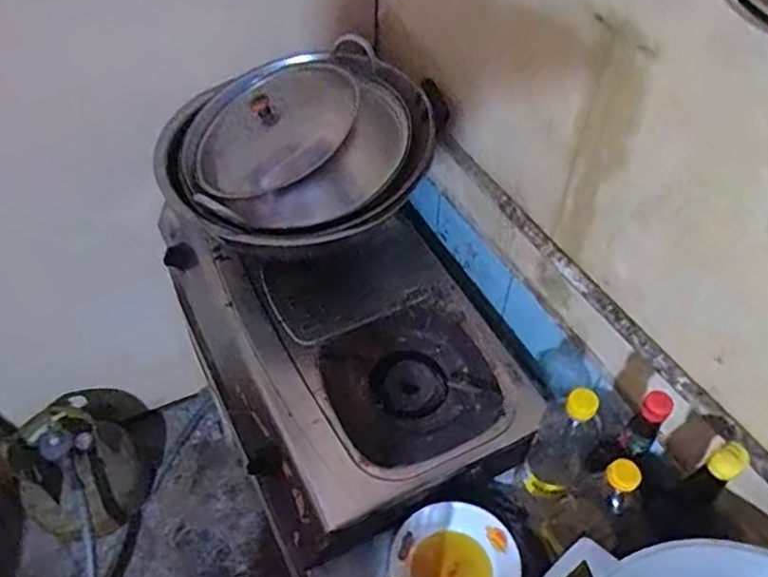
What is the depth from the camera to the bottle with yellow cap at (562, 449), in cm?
78.5
